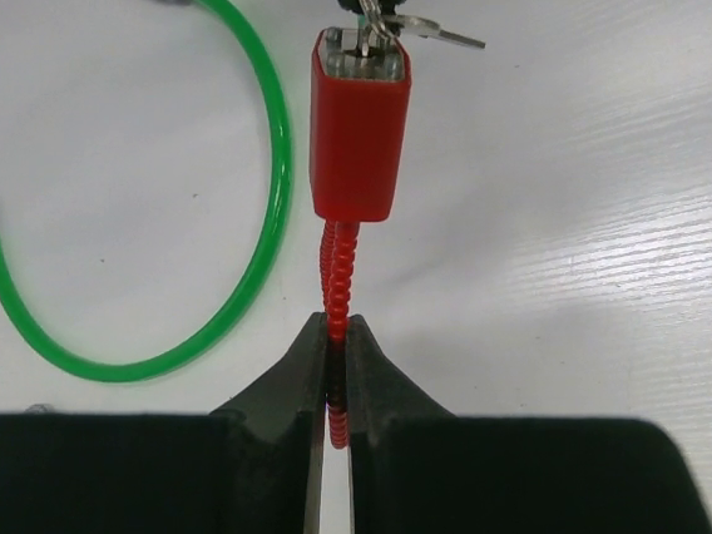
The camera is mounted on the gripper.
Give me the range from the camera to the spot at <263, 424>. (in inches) ~2.8in
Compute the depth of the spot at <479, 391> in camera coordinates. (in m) ~0.230m
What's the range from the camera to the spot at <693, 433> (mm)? ~195mm
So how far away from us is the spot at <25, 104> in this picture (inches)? ~15.7in
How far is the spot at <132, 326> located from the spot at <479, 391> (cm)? ~23.2cm
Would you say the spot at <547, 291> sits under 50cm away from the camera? yes
